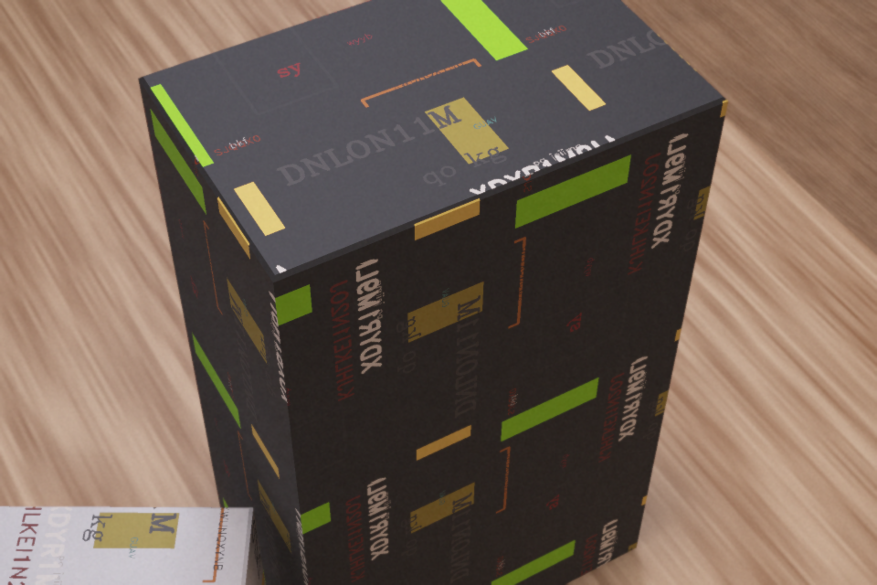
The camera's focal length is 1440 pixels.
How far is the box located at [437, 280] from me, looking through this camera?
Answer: Roughly 27 centimeters from the viewpoint.
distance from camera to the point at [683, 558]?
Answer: Depth: 40 centimeters.
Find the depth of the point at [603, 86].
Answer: Looks like 28 centimeters.
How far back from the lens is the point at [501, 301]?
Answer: Close to 29 centimeters.
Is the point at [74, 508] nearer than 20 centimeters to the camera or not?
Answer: no
